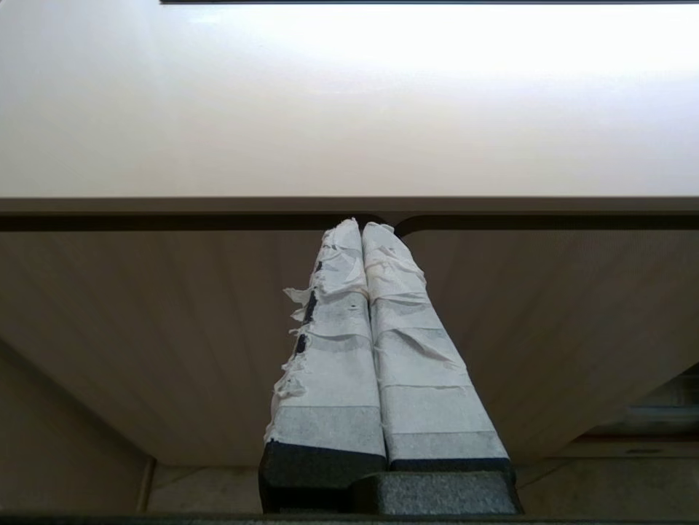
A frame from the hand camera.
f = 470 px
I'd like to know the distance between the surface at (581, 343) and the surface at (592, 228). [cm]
approx 22.2 cm
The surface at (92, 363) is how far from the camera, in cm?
Approximately 55.2 cm.
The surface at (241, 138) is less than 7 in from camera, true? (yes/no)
No
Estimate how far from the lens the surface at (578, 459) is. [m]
Roughly 1.146 m from the viewpoint.
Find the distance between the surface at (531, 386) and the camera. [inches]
About 26.0 in from the camera.
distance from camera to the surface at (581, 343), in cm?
Maybe 54.4 cm.
